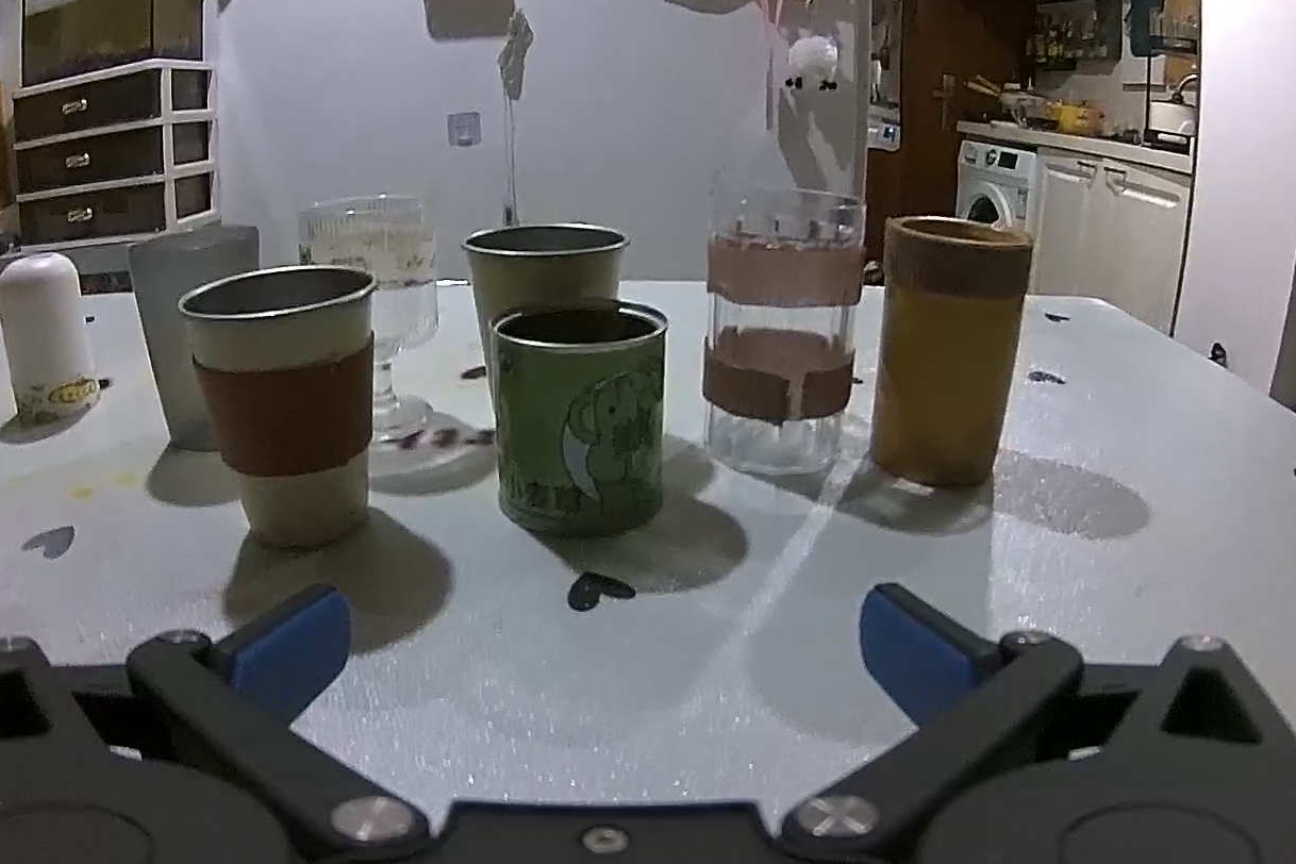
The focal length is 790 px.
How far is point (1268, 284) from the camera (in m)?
1.313
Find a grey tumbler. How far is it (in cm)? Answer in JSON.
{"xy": [171, 264], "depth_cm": 35.0}
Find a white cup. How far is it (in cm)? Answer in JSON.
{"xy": [278, 341], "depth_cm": 26.6}
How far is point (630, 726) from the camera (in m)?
0.222
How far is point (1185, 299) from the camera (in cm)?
163.5
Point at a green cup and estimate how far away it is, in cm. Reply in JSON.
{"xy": [580, 374], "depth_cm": 29.9}
